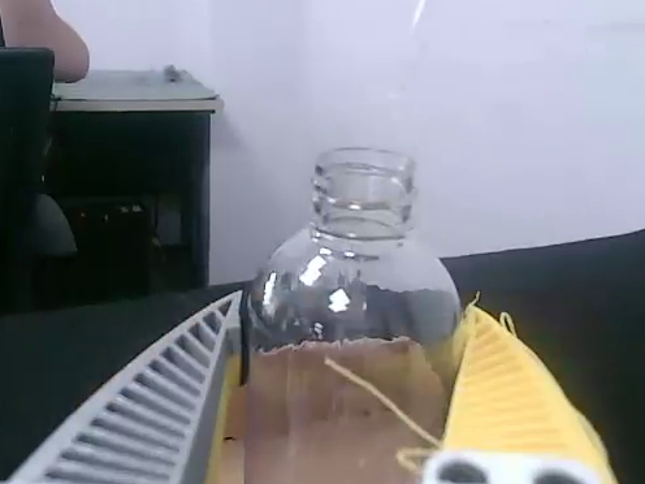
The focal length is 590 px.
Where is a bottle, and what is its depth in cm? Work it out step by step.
Position in the image: (351, 294)
Endpoints: (250, 333), (458, 335)
Apparent size = √((458 − 250)² + (335 − 333)²) = 208 px
Real size ≈ 4.0 cm
Distance from the camera = focal length × real size / apparent size = 590 × 4.0 / 208 = 11.3 cm
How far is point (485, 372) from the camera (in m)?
0.11
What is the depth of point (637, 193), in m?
0.81
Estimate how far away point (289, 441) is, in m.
0.11
